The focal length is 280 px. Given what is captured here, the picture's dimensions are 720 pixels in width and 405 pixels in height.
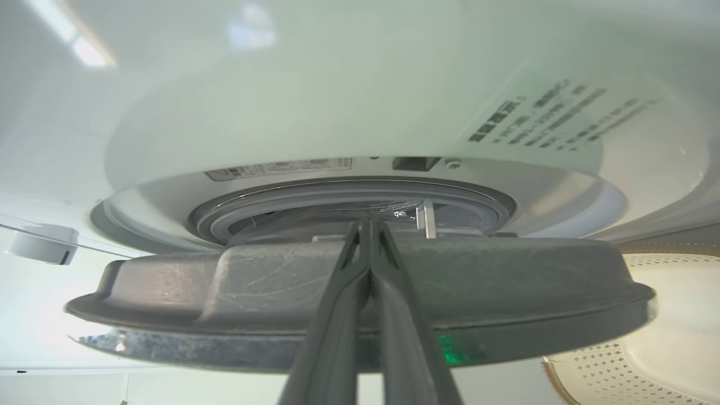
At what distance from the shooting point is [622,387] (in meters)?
0.372

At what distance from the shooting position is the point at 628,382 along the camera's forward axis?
372mm

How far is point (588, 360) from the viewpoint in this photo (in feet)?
1.366

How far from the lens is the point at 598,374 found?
0.402 meters

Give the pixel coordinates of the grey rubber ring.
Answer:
(349, 192)

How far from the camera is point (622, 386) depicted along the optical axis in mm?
373
